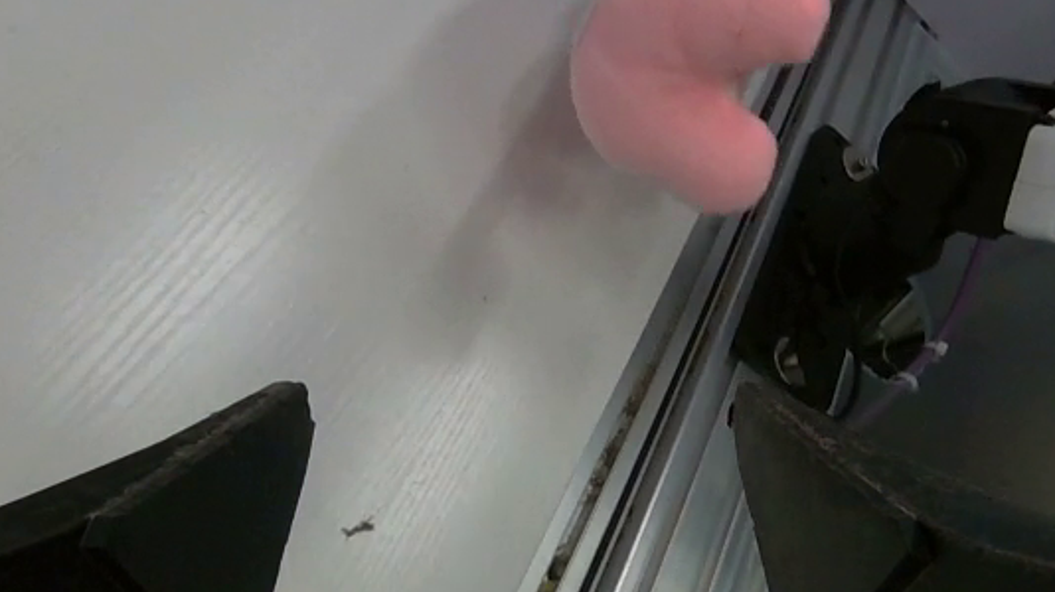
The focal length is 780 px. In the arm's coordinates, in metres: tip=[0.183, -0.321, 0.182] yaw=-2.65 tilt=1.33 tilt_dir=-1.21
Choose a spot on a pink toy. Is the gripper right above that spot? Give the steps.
Pink toy: pixel (710, 2)
Going straight down, the gripper lands at: (314, 515)
Gap right in the image ≈ 0.058 m
Gap up in the image ≈ 0.125 m
Image right, in the arm's axes = (cos(yaw), sin(yaw)) = (cos(-2.65), sin(-2.65)) = (-0.882, -0.472)
Image up, in the arm's axes = (-sin(yaw), cos(yaw)) = (0.472, -0.882)
Move = gap right · image right + gap up · image up = 0.058 · (-0.882, -0.472) + 0.125 · (0.472, -0.882) = (0.008, -0.138) m
New position = tip + move = (0.183, -0.321) + (0.008, -0.138) = (0.191, -0.459) m
Distance to move = √(0.008² + (-0.138)²) = 0.138 m
Lined up (within 0.02 m)? 0.138 ≥ 0.02, so no
